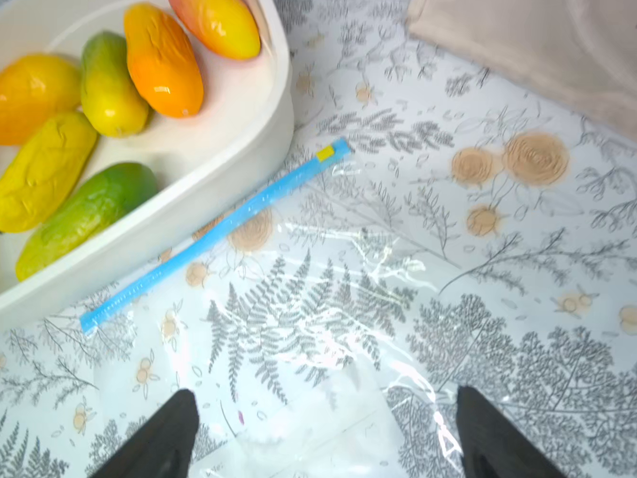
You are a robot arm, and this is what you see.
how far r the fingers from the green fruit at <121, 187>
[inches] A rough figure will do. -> 10 in
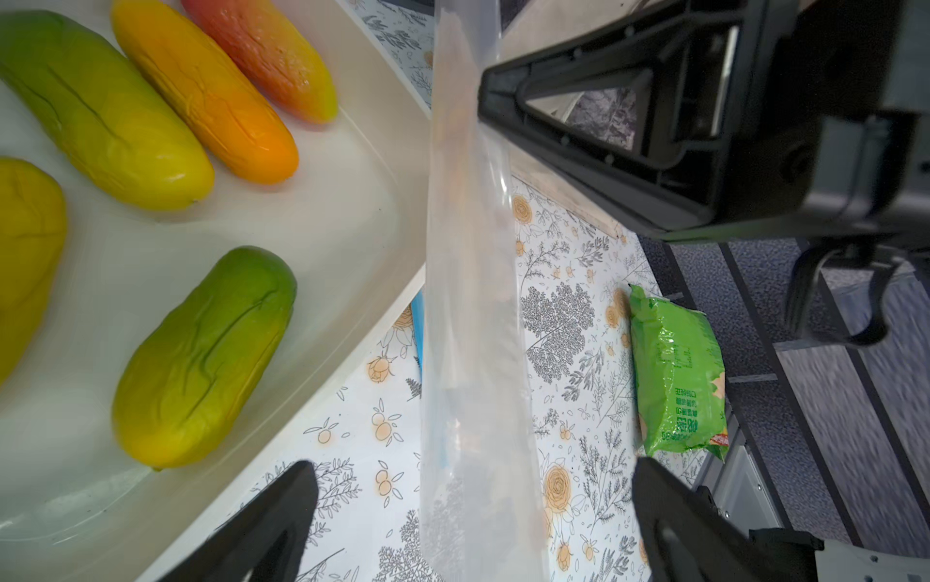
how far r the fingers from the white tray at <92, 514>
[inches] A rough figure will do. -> 8 in
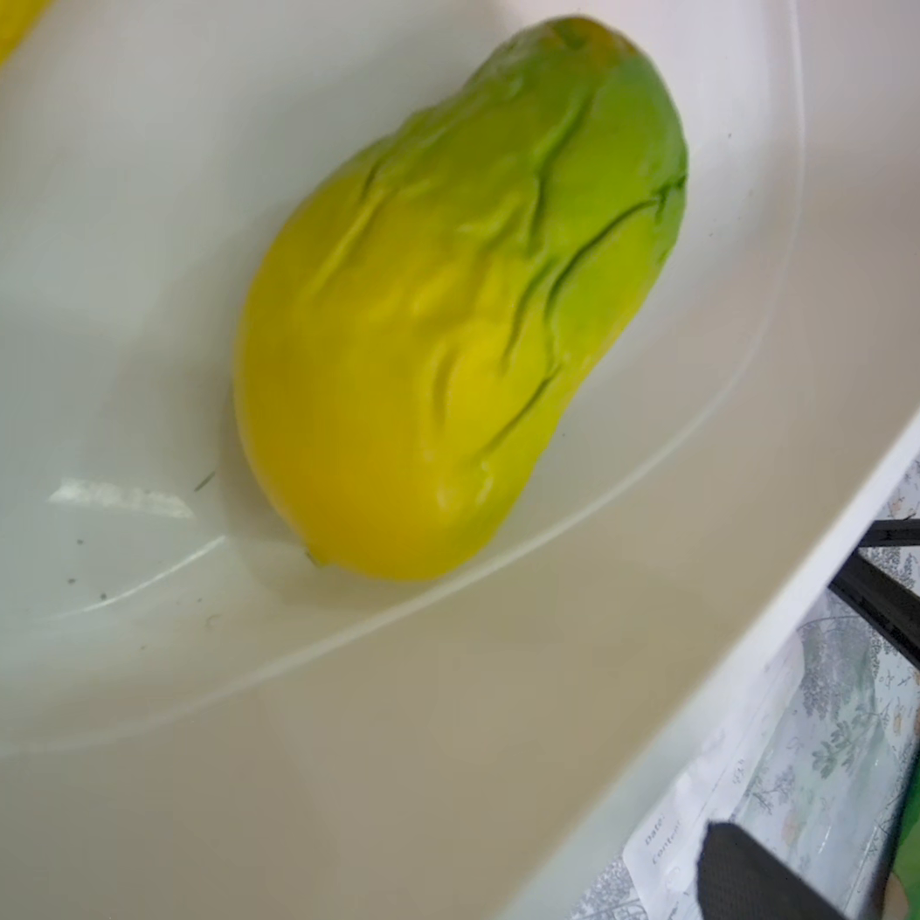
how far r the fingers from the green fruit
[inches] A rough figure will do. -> 3 in
